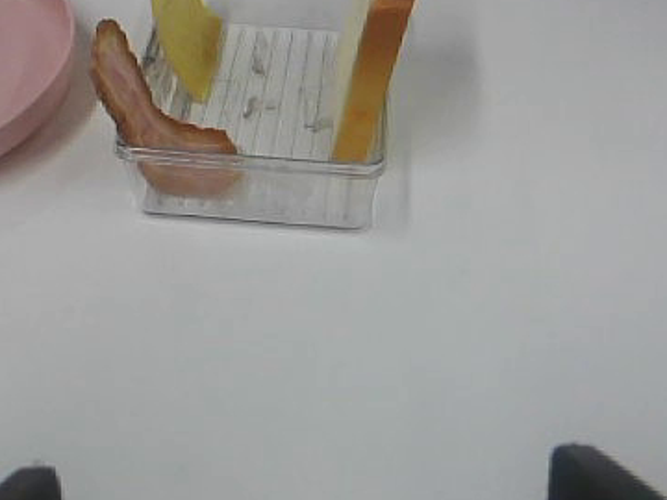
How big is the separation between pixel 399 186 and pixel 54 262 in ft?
0.598

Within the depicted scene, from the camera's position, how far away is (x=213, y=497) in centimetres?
37.2

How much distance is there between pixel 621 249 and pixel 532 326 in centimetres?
7.1

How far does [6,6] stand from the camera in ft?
1.887

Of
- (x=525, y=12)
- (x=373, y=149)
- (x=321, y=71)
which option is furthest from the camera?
(x=525, y=12)

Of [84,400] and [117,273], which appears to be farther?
[117,273]

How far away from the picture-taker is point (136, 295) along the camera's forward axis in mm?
441

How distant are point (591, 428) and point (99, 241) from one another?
25.0 centimetres

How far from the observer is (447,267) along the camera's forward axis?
1.505 feet

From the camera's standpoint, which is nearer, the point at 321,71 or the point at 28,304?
the point at 28,304

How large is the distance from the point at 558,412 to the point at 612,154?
6.84 inches

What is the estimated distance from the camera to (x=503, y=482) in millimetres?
381

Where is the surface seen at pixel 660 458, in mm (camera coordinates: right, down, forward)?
(136, 87, 392)

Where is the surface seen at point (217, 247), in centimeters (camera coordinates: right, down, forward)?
(-5.8, -0.1, 46.3)

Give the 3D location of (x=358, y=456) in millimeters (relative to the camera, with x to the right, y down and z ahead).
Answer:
(10, 87, 387)

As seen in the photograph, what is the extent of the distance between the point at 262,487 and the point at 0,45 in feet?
1.082

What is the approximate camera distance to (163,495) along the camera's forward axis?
0.372m

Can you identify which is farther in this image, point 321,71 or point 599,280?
point 321,71

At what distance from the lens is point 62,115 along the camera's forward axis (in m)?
0.524

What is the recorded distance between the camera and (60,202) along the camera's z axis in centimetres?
48.0

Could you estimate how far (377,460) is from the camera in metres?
0.386

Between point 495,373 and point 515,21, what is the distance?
27.0cm

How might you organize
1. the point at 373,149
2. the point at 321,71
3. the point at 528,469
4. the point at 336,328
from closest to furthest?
the point at 528,469 < the point at 336,328 < the point at 373,149 < the point at 321,71
